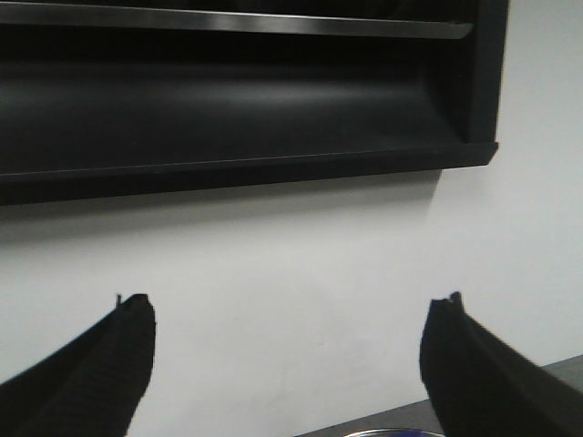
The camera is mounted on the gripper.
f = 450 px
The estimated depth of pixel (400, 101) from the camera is 42.9 centimeters.
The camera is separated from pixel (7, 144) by 30.6 centimeters.
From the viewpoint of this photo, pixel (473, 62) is 40.1 centimeters away.
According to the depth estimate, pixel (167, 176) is 33.6 centimeters from the camera.
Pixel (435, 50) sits 42.7 centimeters from the camera.
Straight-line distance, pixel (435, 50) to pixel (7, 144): 36.4 centimeters.
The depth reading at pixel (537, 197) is 55.8 centimeters.
